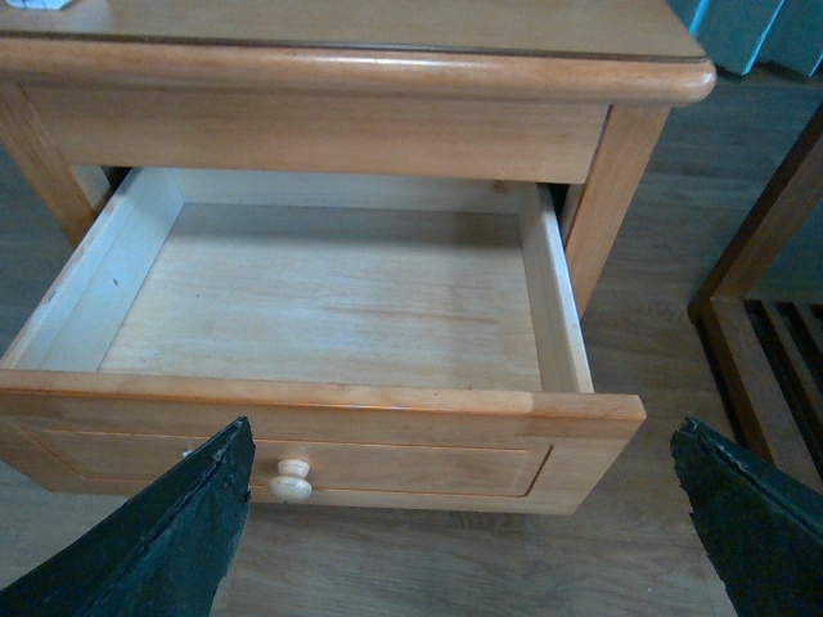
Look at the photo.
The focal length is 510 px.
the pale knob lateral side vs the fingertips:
left
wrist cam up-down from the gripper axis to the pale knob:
0.153 meters down
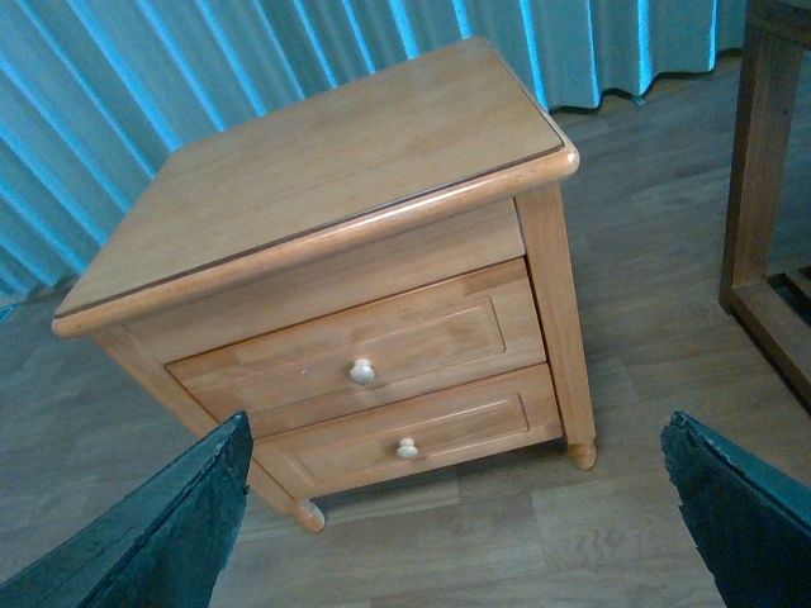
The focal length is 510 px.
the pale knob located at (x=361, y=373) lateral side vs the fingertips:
left
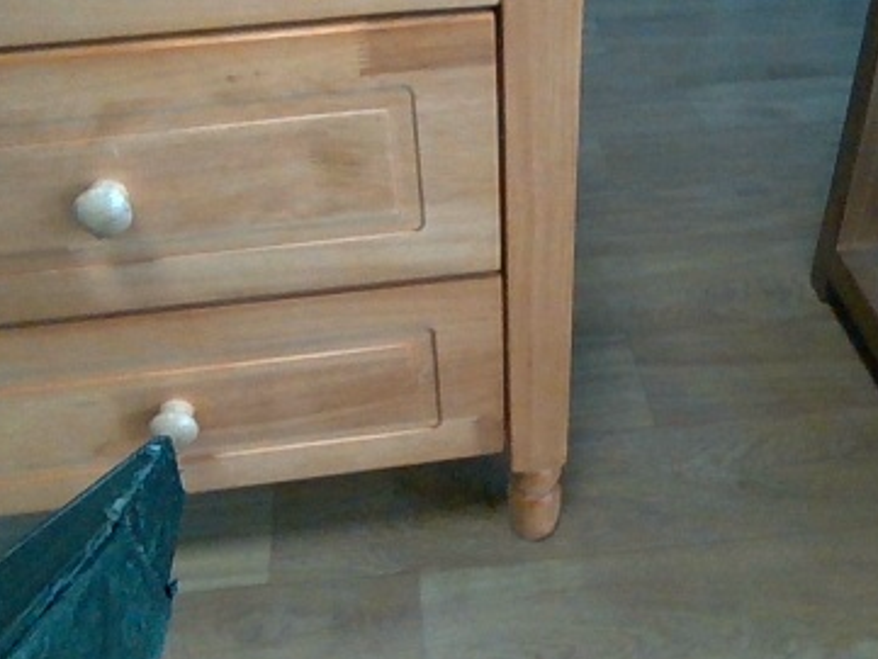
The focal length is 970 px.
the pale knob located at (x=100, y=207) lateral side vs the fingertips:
left
